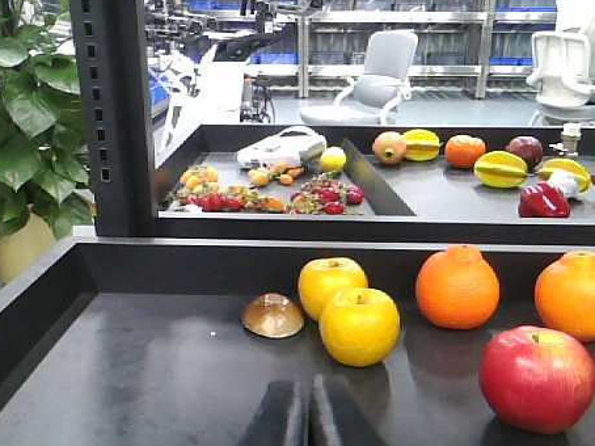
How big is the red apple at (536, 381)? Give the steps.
Actual size ≈ 8.9 cm
Opposite edges: (525, 427), (549, 329)
Apparent size = √((549 − 525)² + (427 − 329)²) = 101 px
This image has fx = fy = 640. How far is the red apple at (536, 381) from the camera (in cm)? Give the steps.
Distance = focal length × actual size ÷ apparent size = 640 × 8.9 ÷ 101 = 56.4 cm
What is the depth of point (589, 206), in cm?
121.3
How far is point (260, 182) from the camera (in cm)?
130.5
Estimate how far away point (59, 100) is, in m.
2.004
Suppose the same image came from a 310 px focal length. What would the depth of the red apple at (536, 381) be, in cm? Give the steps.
Distance = focal length × actual size ÷ apparent size = 310 × 8.9 ÷ 101 = 27.3 cm
